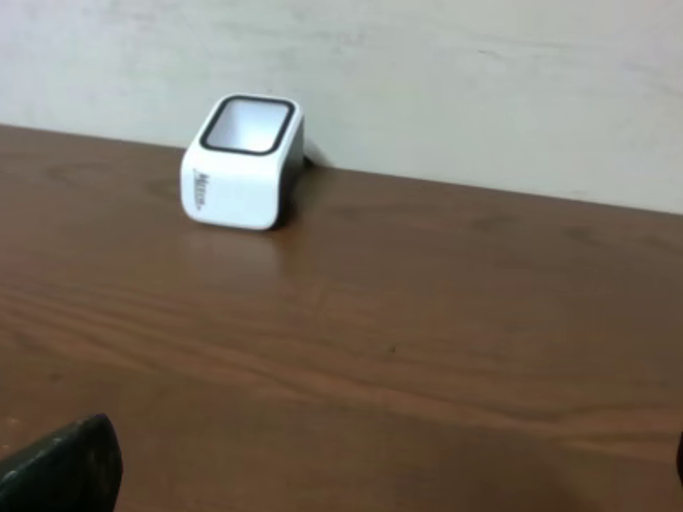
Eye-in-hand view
Is the target, the white barcode scanner, left or right of where the fingers are? left
How far is the white barcode scanner beyond where the jaws currently end, along the gripper axis? ~0.385 m
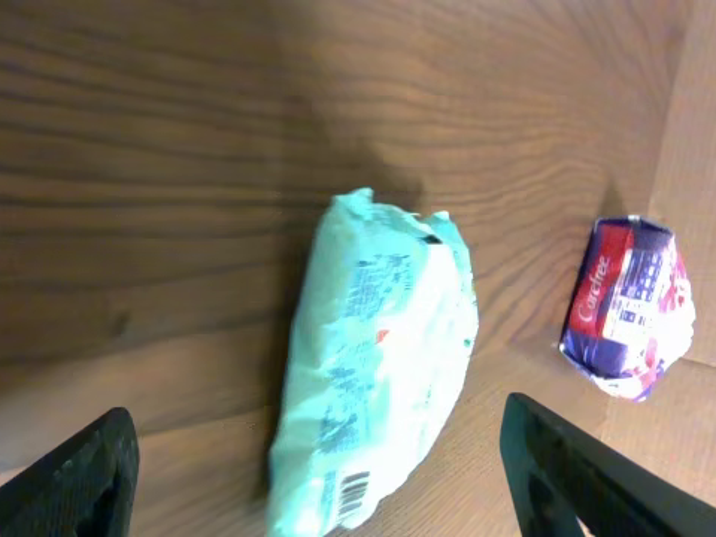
Is the target, the barcode, left or right of where the fingers are? right
How far is the barcode beyond where the jaws currently end, along the gripper axis? ~0.032 m
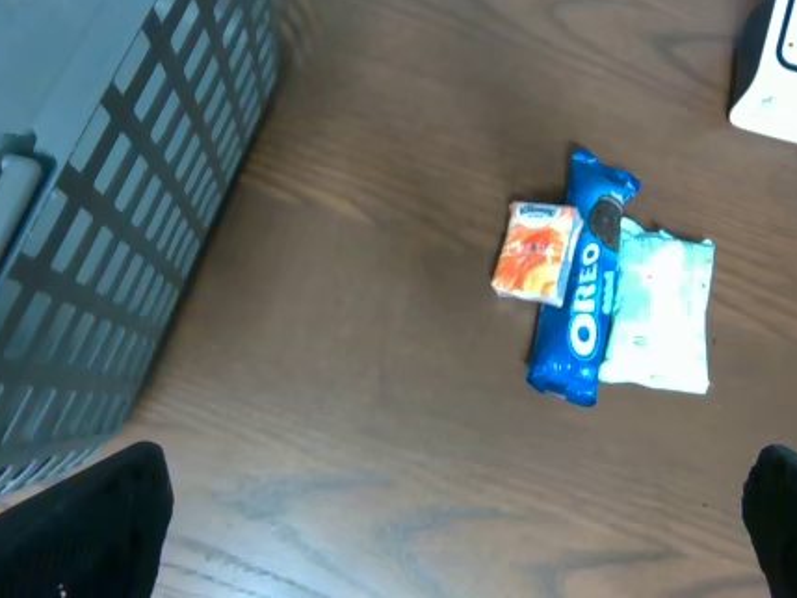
Is the target, the blue cookie pack at (571, 325), left or right of where the fingers are? right
How far is the blue cookie pack at (571, 325) beyond where the jaws currently end, along the gripper axis? ~0.303 m
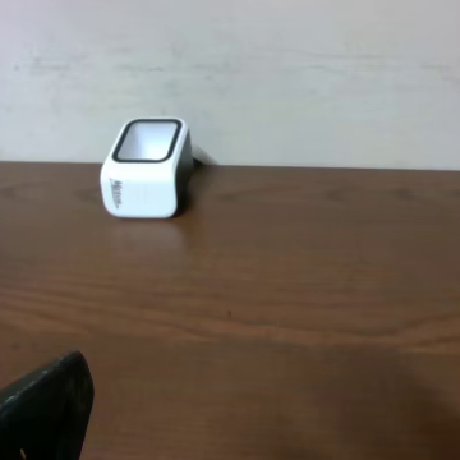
Is the target, the white barcode scanner, left or right of where the fingers are? left
How far is the white barcode scanner beyond where the jaws currently end, along the gripper axis? ~0.370 m
